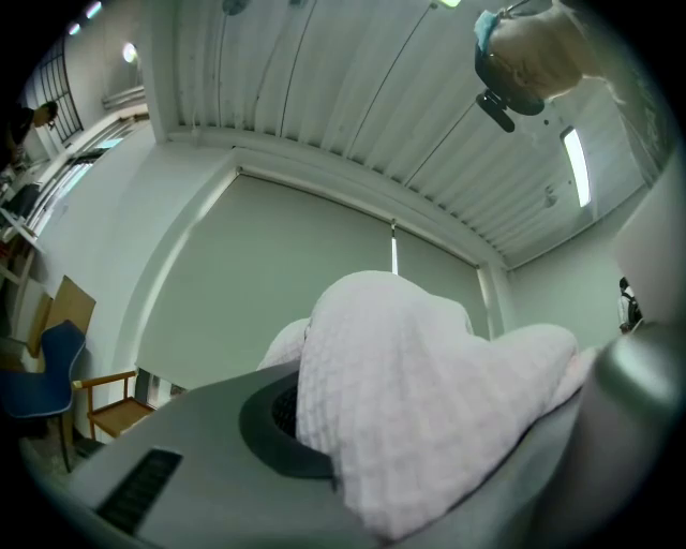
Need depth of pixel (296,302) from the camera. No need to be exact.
1.1 metres.
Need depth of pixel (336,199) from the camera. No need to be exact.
1.6 metres.
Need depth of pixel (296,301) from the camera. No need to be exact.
1.1 metres.
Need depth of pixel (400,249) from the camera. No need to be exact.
1.7 metres.
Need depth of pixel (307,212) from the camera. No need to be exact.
1.4 metres.
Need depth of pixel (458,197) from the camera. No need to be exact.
1.7 metres.
